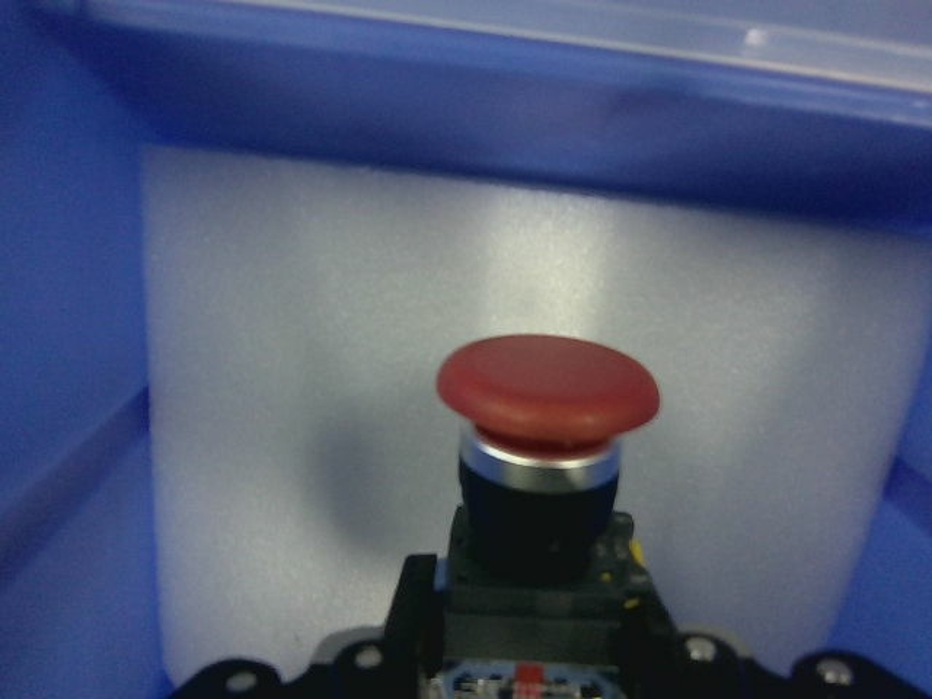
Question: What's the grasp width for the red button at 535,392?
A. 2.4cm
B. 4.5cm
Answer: B.

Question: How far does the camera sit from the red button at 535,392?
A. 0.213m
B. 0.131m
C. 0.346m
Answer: B.

